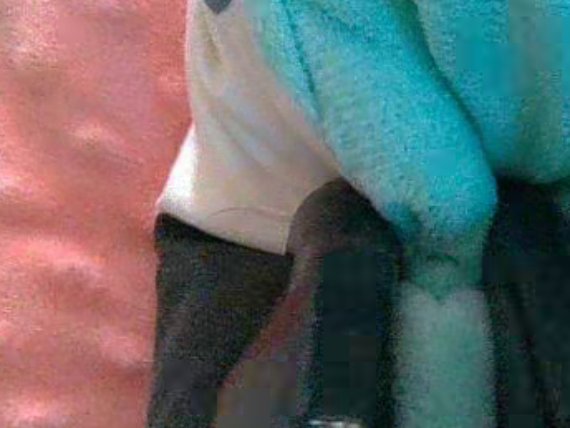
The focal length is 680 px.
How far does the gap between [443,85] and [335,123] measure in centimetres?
1.3

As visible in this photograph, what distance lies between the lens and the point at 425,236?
0.248 ft

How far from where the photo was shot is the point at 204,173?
0.399 ft

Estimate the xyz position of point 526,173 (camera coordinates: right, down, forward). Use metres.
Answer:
(0.029, -0.005, 0.079)

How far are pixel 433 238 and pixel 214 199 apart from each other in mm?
54

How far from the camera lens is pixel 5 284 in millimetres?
153

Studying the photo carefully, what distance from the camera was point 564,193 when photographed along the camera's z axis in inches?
3.09

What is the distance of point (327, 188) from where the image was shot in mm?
86

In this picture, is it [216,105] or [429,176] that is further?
[216,105]

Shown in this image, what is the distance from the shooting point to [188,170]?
12.8cm

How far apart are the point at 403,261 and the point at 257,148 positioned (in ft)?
0.103

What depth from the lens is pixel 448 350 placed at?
0.068m

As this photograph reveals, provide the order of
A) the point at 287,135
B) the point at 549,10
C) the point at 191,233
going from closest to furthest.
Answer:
the point at 549,10
the point at 287,135
the point at 191,233

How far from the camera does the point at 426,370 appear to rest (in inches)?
2.64

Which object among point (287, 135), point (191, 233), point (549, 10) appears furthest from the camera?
point (191, 233)

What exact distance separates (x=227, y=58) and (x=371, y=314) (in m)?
0.042

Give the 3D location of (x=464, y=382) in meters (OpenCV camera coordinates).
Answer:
(0.018, 0.017, 0.066)

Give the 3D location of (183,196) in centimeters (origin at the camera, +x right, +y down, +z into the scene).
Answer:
(-1.8, -0.3, 12.8)

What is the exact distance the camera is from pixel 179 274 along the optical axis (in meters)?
0.129

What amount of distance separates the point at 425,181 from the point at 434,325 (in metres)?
0.015

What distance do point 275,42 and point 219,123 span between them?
34 millimetres

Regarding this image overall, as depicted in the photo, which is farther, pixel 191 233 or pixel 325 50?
pixel 191 233
